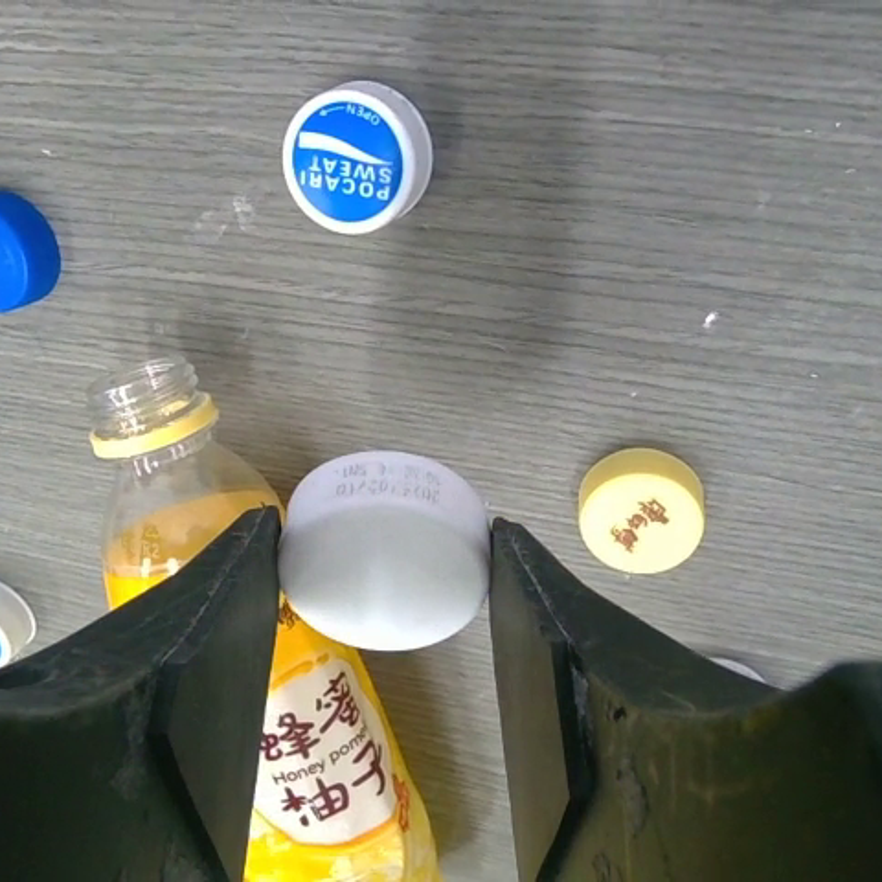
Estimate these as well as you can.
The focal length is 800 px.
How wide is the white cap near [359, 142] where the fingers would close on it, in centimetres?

approx. 3.1 cm

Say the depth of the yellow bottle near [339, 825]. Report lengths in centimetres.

approx. 21.2 cm

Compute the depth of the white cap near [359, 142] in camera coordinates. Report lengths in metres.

approx. 0.162 m

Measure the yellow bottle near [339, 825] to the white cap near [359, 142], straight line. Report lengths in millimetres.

approx. 171 mm

